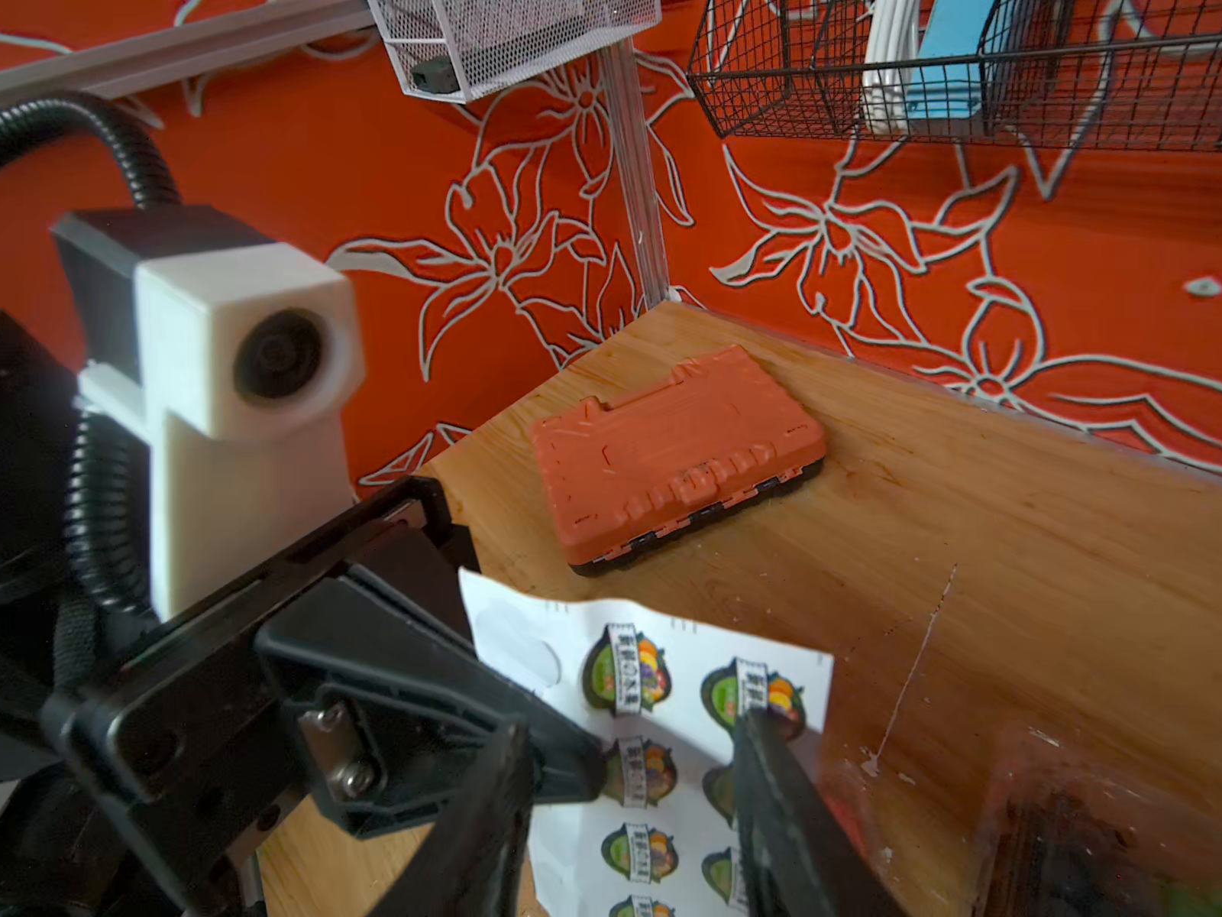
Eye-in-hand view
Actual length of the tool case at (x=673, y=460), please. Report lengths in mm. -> 264 millimeters
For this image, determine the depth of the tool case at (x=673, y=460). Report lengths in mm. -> 495 millimeters
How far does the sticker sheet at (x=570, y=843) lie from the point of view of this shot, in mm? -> 120 millimeters
